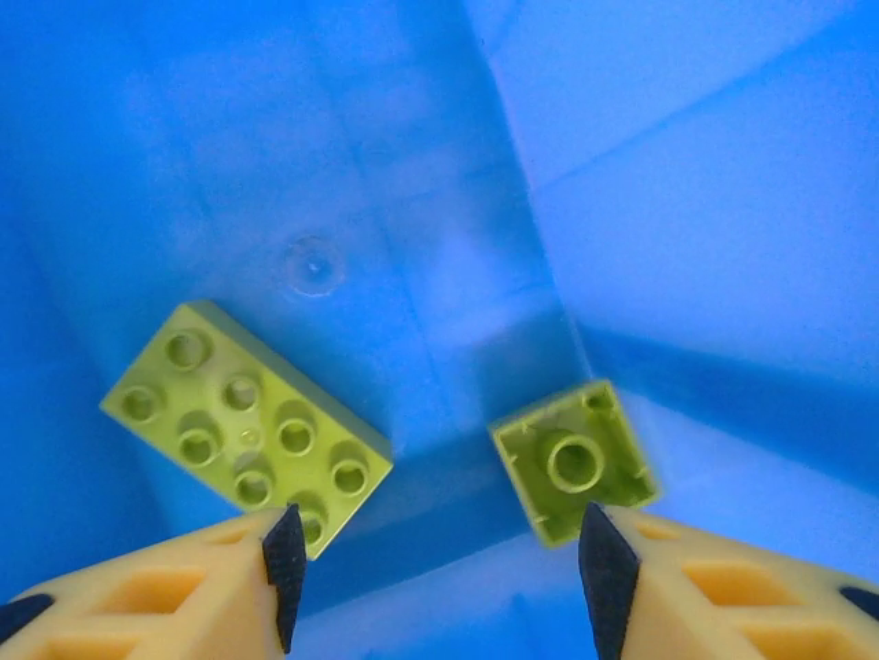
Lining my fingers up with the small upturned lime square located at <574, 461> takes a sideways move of 3.4 centimeters right.
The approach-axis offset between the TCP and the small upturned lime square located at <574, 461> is 4.1 centimeters.
